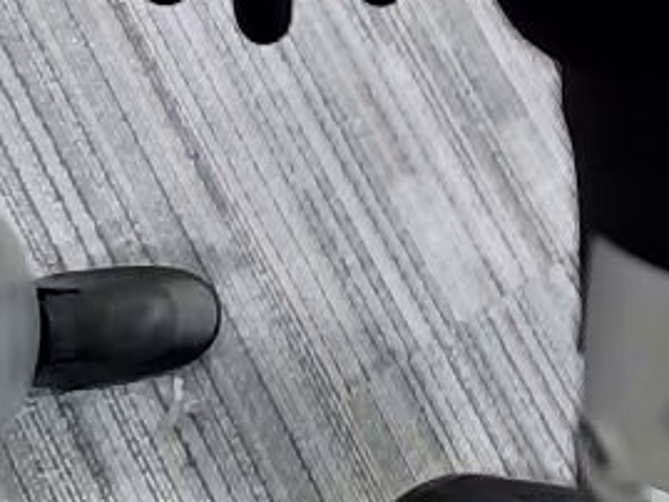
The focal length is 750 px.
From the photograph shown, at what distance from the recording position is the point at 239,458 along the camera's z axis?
0.478 metres

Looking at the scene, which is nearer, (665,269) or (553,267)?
(665,269)

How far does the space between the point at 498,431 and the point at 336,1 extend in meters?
0.324

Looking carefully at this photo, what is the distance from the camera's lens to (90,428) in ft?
1.491

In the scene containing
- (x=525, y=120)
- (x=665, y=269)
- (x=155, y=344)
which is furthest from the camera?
(x=525, y=120)

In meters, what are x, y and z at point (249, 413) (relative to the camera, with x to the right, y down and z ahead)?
(-0.052, 0.099, 0.483)

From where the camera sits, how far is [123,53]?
0.486 metres

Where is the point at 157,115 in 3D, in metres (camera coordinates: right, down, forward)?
(-0.116, -0.090, 0.488)

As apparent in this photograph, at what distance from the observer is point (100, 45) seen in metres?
0.482

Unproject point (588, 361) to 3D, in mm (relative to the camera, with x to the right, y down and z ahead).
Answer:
(25, 10, 75)

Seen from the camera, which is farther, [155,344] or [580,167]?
[155,344]

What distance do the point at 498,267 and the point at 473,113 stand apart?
4.59 inches

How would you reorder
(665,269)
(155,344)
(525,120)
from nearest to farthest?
(665,269)
(155,344)
(525,120)

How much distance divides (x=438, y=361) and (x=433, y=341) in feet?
0.044

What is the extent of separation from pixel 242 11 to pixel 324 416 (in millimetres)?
359

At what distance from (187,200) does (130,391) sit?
122mm

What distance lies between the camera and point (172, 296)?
1.475 feet

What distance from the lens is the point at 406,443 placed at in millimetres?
509

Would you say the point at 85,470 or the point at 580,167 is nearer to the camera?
the point at 580,167

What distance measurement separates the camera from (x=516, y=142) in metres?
0.565

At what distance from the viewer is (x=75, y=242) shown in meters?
0.463

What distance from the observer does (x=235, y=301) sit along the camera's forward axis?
0.489 m
